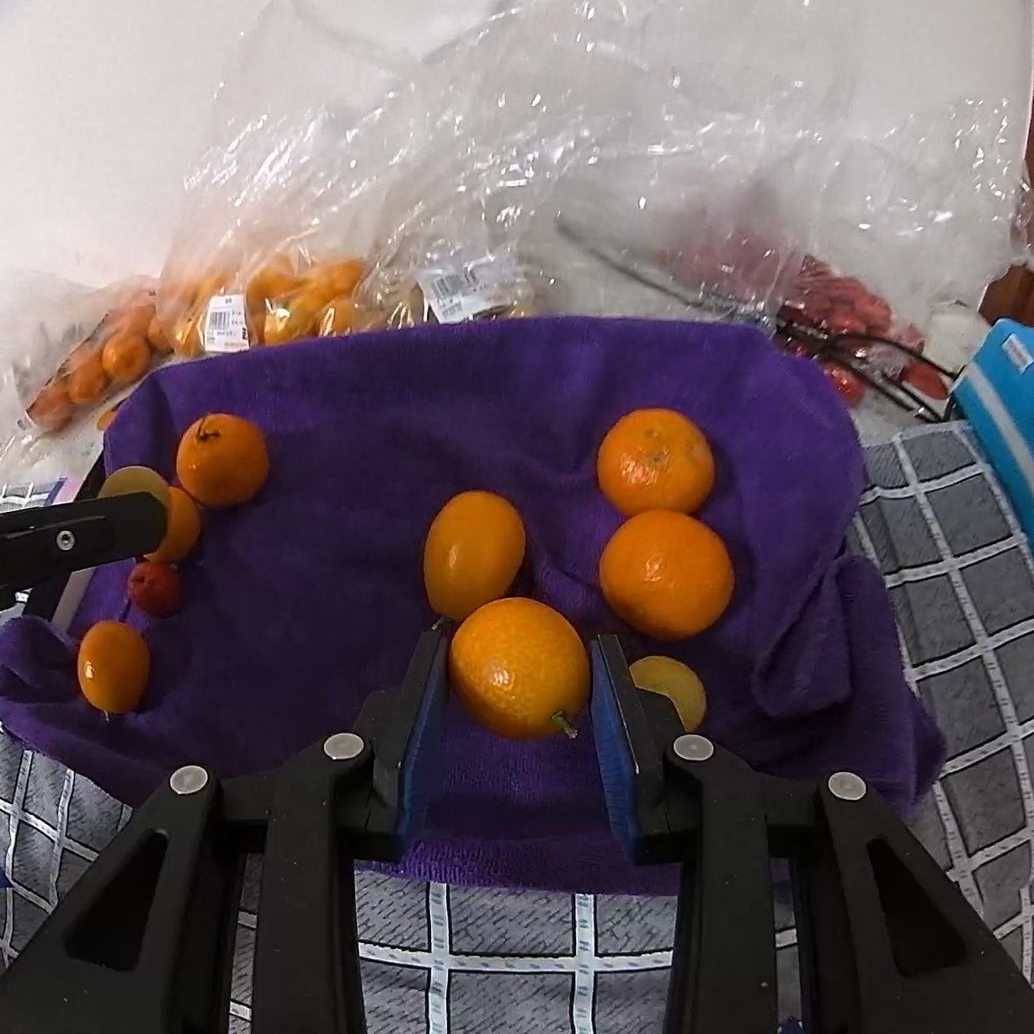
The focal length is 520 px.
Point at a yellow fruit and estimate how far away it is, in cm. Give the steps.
Position in the image: (477, 539)
Opposite edges: (427, 534), (513, 577)
Size in pixels = √((513 − 427)² + (577 − 534)²) = 96 px
Actual size ≈ 3.0 cm
Depth = focal length × actual size ÷ size in pixels = 520 × 3.0 ÷ 96 = 16.2 cm
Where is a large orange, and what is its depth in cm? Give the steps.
Position in the image: (665, 569)
Opposite edges: (630, 625), (704, 524)
Size in pixels = √((704 − 630)² + (625 − 524)²) = 125 px
Actual size ≈ 3.6 cm
Depth = focal length × actual size ÷ size in pixels = 520 × 3.6 ÷ 125 = 15.0 cm
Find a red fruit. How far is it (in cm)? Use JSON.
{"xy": [155, 584], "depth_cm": 17.2}
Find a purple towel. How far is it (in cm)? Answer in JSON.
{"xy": [305, 611], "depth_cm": 17.7}
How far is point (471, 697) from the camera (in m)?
0.105
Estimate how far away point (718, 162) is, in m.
0.160
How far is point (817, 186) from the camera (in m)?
0.242
